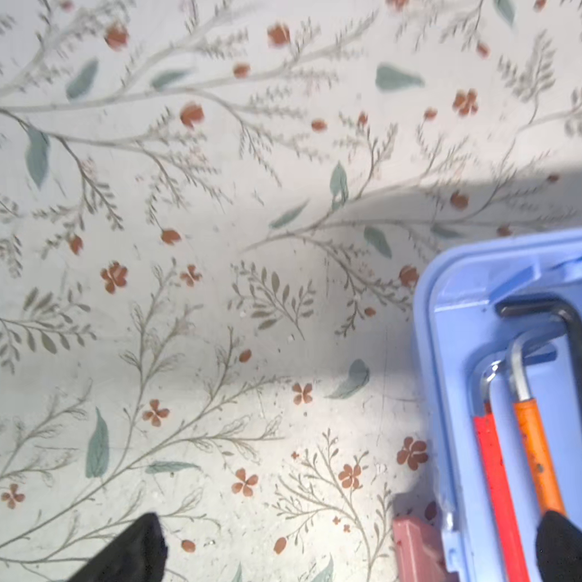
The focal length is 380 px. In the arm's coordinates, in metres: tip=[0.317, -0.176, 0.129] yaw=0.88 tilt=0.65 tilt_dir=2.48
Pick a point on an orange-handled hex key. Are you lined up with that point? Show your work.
Orange-handled hex key: pixel (544, 478)
Where the gripper would land if lowered vertically: (348, 457)
Error right in the picture ≈ 0.103 m
Error up in the picture ≈ -0.008 m
Picture right, in the arm's axes = (cos(yaw), sin(yaw)) = (cos(0.88), sin(0.88)) = (0.637, 0.771)
Picture up, in the arm's axes = (-sin(yaw), cos(yaw)) = (-0.771, 0.637)
Move = error right · picture right + error up · picture up = 0.103 · (0.637, 0.771) + (-0.008) · (-0.771, 0.637) = (0.072, 0.074) m
Goal = tip + move = (0.317, -0.176) + (0.072, 0.074) = (0.389, -0.102) m
Distance to move = √(0.072² + 0.074²) = 0.103 m
Lined up (within 0.02 m)? 0.103 ≥ 0.02, so no
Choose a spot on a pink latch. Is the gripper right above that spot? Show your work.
Pink latch: pixel (420, 560)
Where the gripper would land if lowered vertically: (348, 457)
Error right in the picture ≈ 0.039 m
Error up in the picture ≈ -0.048 m
Picture right, in the arm's axes = (cos(yaw), sin(yaw)) = (cos(0.88), sin(0.88)) = (0.637, 0.771)
Picture up, in the arm's axes = (-sin(yaw), cos(yaw)) = (-0.771, 0.637)
Move = error right · picture right + error up · picture up = 0.039 · (0.637, 0.771) + (-0.048) · (-0.771, 0.637) = (0.062, -0.001) m
Goal = tip + move = (0.317, -0.176) + (0.062, -0.001) = (0.379, -0.177) m
Distance to move = √(0.062² + (-0.001)²) = 0.062 m
Lined up (within 0.02 m)? 0.062 ≥ 0.02, so no
